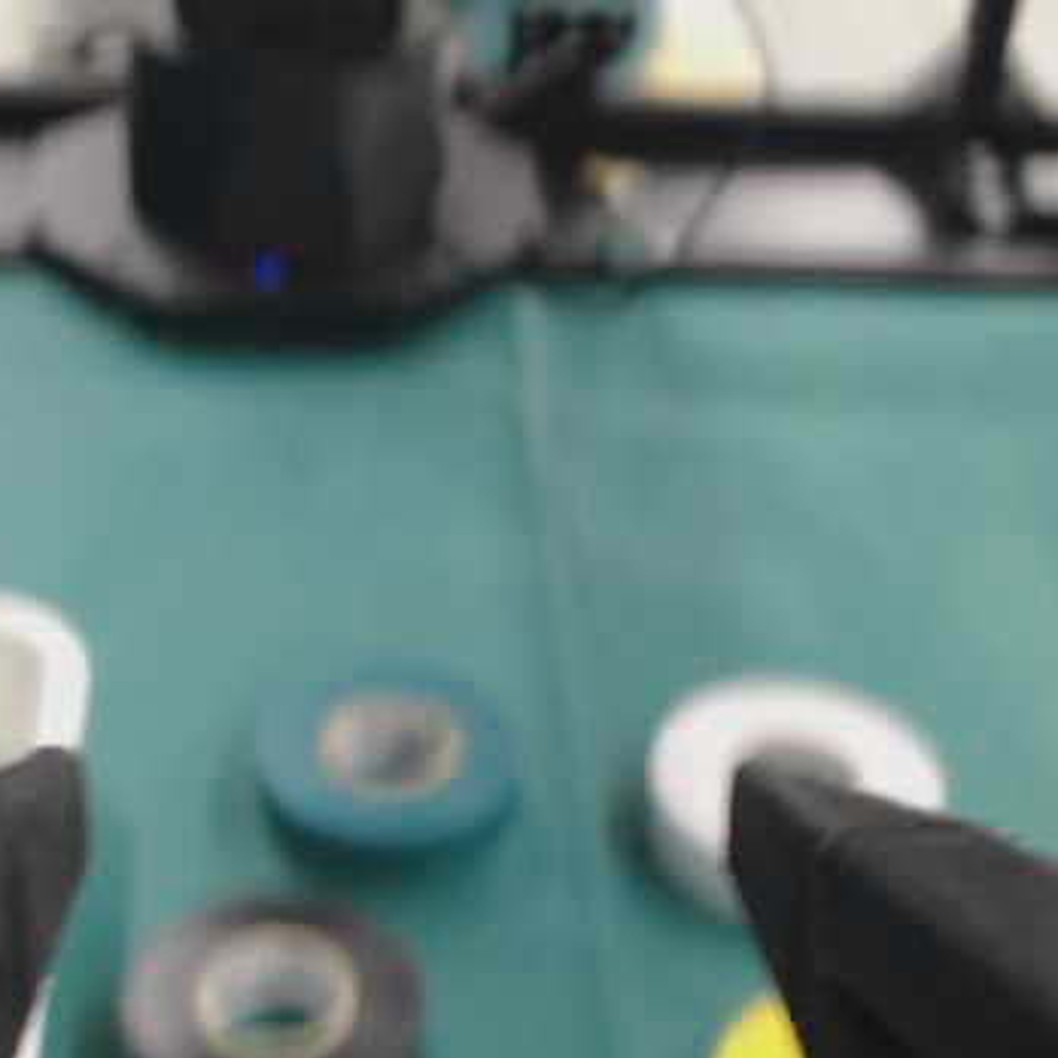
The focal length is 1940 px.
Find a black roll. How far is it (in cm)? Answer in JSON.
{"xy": [159, 1016], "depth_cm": 45.0}
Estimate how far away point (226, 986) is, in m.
0.462
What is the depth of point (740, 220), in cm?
85.2
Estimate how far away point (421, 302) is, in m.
0.755
